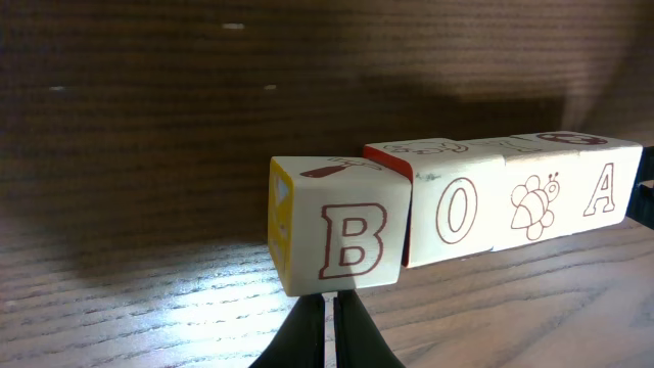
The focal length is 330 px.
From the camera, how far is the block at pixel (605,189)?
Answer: ~108 millimetres
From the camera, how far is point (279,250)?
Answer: ~87 millimetres
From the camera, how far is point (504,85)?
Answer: ~121 millimetres
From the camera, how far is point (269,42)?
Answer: ~90 millimetres
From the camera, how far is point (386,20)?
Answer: ~100 millimetres
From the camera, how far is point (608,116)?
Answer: ~145 millimetres
